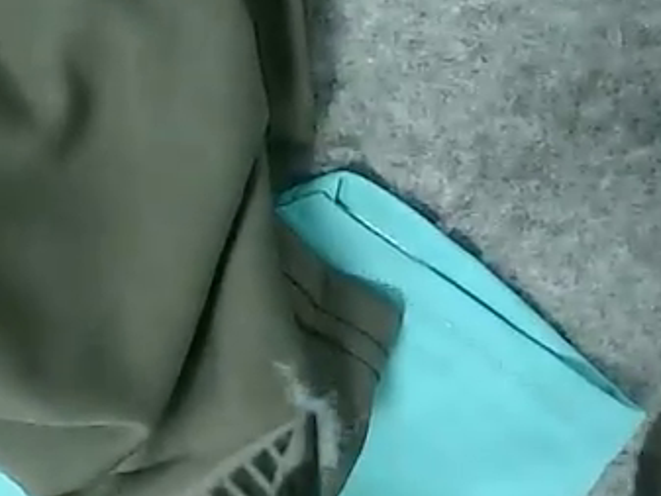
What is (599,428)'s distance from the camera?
22.9cm

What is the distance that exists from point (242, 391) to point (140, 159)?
0.056 metres

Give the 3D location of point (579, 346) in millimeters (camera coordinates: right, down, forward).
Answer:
(68, 27, 237)

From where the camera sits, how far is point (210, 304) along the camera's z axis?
0.669ft

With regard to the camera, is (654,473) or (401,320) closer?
(654,473)

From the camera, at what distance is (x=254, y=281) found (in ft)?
0.669

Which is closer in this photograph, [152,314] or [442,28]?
[152,314]

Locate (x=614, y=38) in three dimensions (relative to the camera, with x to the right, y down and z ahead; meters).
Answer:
(0.073, -0.054, 0.227)

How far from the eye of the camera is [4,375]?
0.181 metres

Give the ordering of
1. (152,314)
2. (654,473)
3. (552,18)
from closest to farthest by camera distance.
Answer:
(654,473), (152,314), (552,18)

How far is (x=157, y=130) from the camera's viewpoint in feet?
0.643

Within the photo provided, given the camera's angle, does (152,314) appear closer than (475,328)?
Yes

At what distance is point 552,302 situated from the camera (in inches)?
9.28

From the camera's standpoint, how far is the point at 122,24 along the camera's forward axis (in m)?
0.195

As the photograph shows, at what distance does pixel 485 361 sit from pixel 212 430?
7.6cm

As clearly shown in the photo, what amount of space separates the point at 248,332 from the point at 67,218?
1.79 inches

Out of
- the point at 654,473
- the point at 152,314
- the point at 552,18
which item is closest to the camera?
the point at 654,473

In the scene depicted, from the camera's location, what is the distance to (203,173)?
0.646 ft

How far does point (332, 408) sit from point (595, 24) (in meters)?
0.118

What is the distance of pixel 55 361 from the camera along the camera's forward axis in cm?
18.6

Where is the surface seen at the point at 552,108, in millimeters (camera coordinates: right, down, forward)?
(58, -36, 230)

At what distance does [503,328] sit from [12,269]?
12.1 centimetres

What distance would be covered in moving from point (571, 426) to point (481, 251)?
5.3 cm
